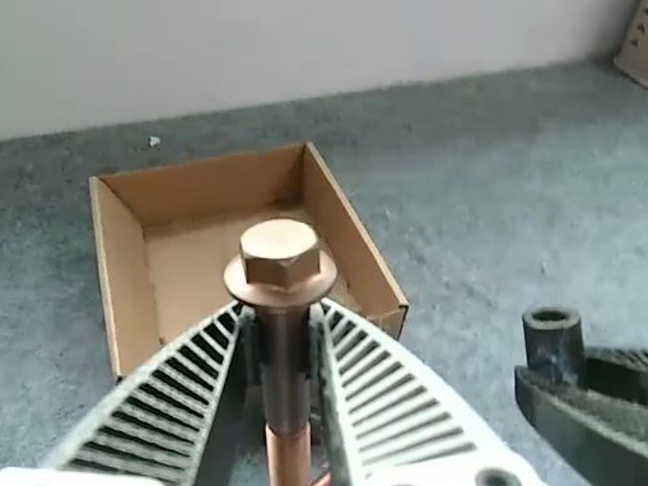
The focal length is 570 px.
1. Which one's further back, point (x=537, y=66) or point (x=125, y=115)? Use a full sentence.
Measured from the camera, the farther of point (x=537, y=66) and point (x=125, y=115) is point (x=537, y=66).
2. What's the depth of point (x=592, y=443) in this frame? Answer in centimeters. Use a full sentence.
The range from the camera to point (x=592, y=443) is 16.0 centimeters.
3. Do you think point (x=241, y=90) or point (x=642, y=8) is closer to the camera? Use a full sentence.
Point (x=241, y=90) and point (x=642, y=8) differ in depth, and the closer of them is point (x=241, y=90).
